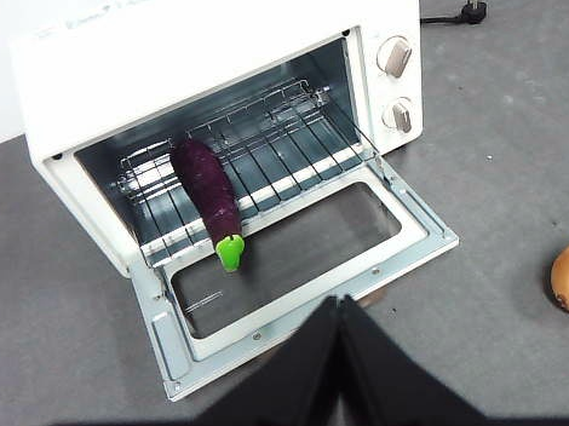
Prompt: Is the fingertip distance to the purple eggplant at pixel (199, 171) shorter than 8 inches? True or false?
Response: false

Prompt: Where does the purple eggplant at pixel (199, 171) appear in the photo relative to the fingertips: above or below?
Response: above

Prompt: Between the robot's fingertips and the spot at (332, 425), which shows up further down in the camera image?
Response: the spot at (332, 425)

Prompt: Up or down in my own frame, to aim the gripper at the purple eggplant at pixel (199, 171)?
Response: down

